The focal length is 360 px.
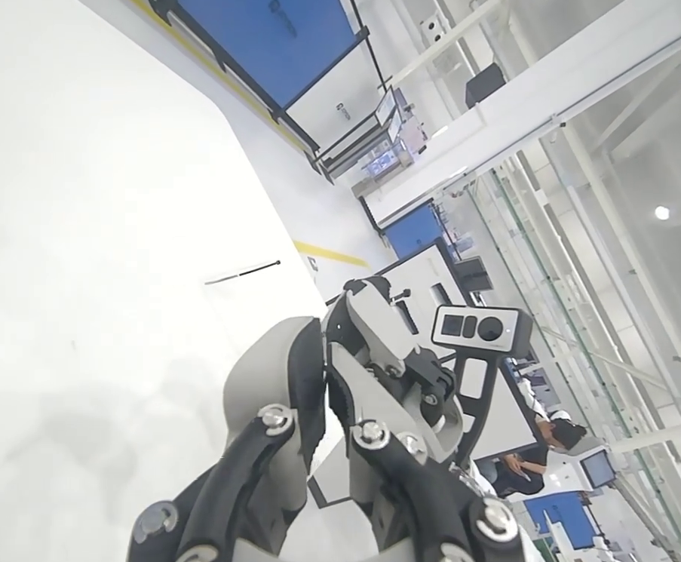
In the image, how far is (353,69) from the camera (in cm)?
322.1

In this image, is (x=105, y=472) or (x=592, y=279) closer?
(x=105, y=472)

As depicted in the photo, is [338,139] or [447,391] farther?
[338,139]

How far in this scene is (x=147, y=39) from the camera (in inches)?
70.60

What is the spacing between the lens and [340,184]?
4479 millimetres

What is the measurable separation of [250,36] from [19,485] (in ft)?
9.303

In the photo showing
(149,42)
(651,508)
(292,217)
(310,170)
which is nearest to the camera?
(149,42)

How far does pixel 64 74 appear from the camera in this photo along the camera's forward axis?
1.057 feet

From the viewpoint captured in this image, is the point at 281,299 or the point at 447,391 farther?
the point at 281,299

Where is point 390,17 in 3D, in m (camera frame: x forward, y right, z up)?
(4.799, 0.589, 3.157)

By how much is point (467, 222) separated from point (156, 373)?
5193mm

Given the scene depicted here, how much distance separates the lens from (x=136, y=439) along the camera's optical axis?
0.639ft

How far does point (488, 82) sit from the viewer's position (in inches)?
156.74

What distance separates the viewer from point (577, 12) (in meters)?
3.700

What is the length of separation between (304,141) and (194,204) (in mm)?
3503

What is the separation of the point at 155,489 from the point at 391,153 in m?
4.600

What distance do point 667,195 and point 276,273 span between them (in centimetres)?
458.4

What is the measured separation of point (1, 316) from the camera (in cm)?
17.4

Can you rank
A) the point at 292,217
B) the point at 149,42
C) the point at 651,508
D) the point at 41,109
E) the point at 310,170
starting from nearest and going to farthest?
the point at 41,109
the point at 149,42
the point at 292,217
the point at 310,170
the point at 651,508

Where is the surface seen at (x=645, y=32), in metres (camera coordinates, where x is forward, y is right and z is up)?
(2.691, 2.102, 1.695)

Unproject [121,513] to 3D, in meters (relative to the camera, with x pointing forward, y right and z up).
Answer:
(0.164, -0.123, -0.129)

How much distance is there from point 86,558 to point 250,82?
308.3 centimetres

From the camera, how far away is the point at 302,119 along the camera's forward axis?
11.285 feet
